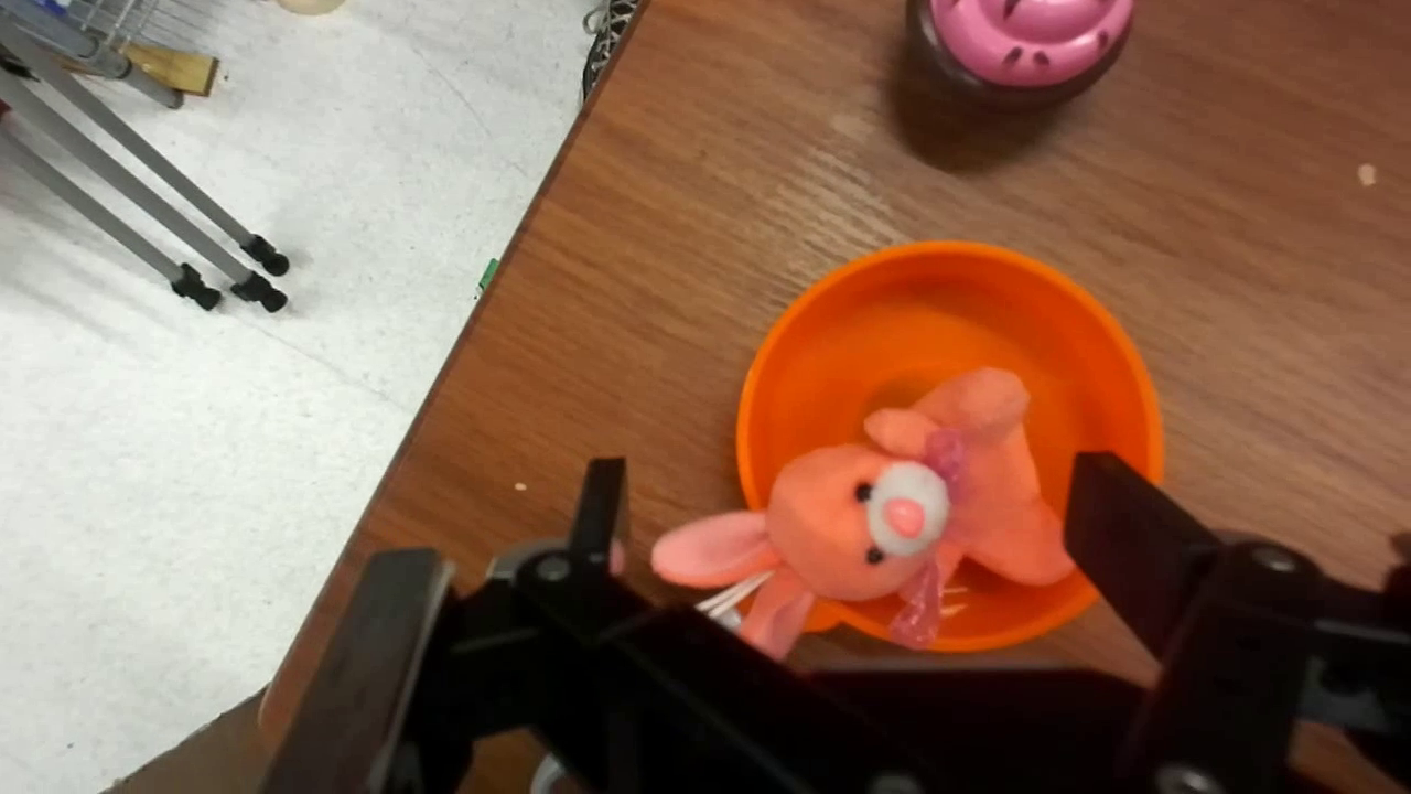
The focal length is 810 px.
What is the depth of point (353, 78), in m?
1.043
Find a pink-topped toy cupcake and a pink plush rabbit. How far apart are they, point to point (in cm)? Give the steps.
Pink-topped toy cupcake: at (1031, 44), depth ≈ 17.3 cm
Pink plush rabbit: at (832, 518), depth ≈ 16.5 cm
Gap in the image plane ≈ 10.9 cm
Depth gap = 17.3 - 16.5 = 0.8 cm
Total distance = sqrt(gap in the image plane^2 + depth gap^2) = sqrt(10.9^2 + 0.8^2) = 10.9 cm
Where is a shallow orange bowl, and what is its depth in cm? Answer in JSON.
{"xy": [937, 281], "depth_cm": 19.1}
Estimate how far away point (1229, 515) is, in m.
0.199
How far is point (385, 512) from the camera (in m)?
0.216
